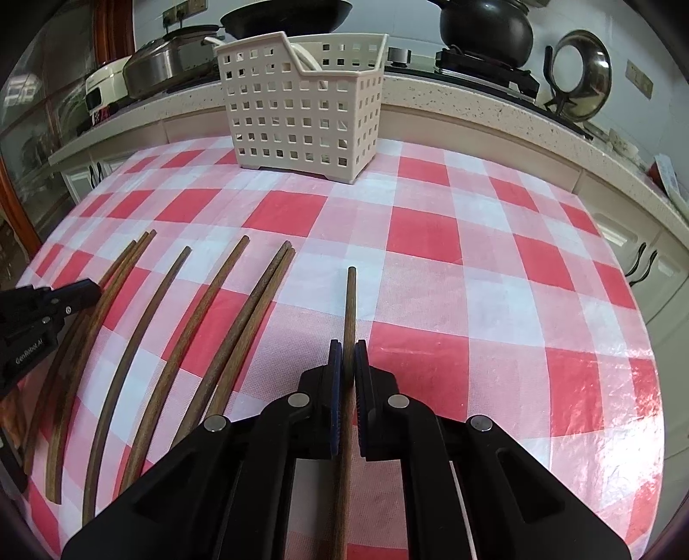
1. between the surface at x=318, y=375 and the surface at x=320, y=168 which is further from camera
The surface at x=320, y=168.
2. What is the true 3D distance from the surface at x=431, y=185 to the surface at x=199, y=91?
36.9 centimeters.
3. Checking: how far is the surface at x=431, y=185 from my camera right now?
24.5 centimeters.
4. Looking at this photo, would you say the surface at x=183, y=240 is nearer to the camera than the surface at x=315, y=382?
No.
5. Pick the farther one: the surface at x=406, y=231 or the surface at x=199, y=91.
The surface at x=199, y=91.
